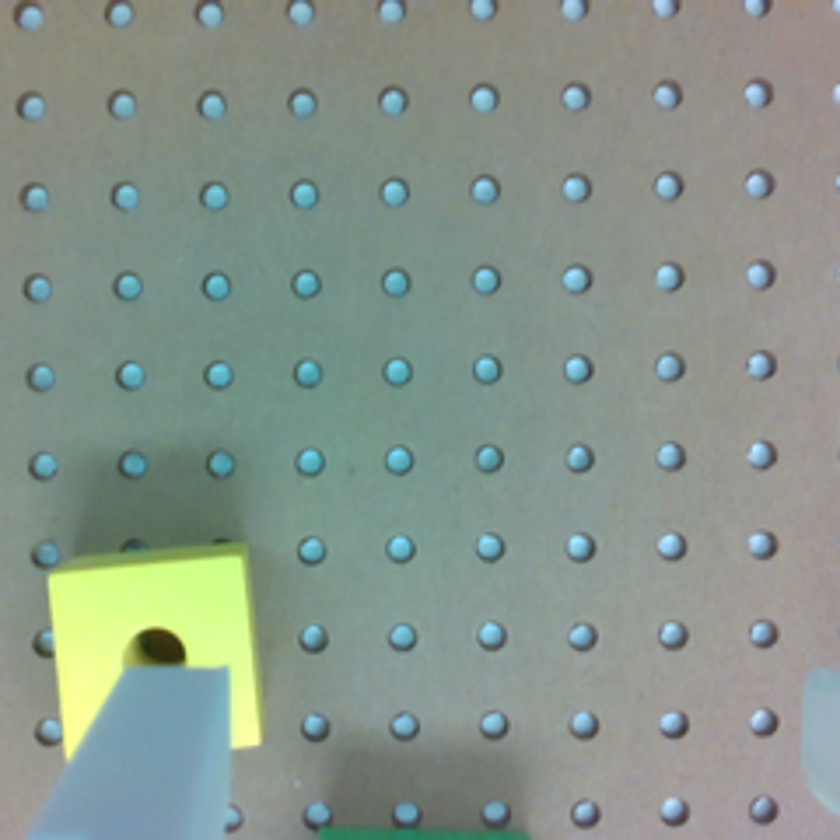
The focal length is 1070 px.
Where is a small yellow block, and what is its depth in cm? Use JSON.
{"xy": [138, 607], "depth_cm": 27.4}
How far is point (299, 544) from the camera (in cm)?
30.4
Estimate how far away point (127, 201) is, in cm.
30.4
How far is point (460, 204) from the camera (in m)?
0.301
